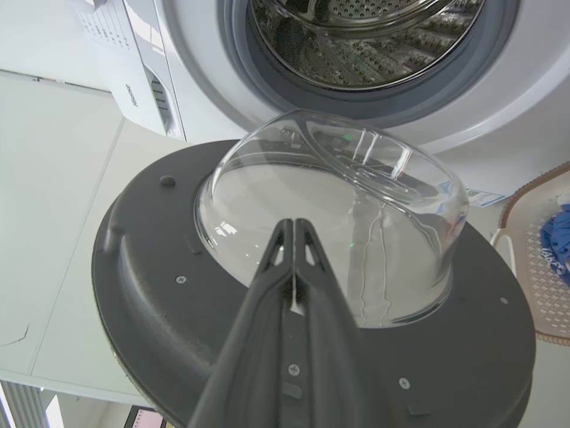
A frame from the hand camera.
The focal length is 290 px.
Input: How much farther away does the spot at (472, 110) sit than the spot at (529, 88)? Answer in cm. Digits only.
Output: 5.5
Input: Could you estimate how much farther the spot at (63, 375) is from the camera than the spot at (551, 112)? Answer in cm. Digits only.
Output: 43.3
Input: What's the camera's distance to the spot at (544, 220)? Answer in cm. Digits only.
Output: 48.1
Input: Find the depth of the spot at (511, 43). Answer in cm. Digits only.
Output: 32.3
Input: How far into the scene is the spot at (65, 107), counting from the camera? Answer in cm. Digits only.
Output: 103.0
